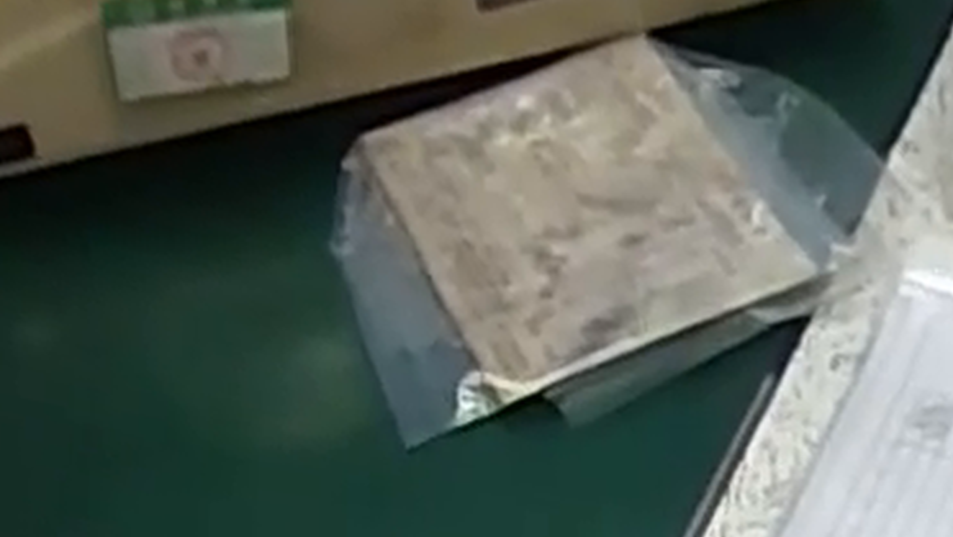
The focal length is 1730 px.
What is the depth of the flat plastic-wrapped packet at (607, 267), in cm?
47.3
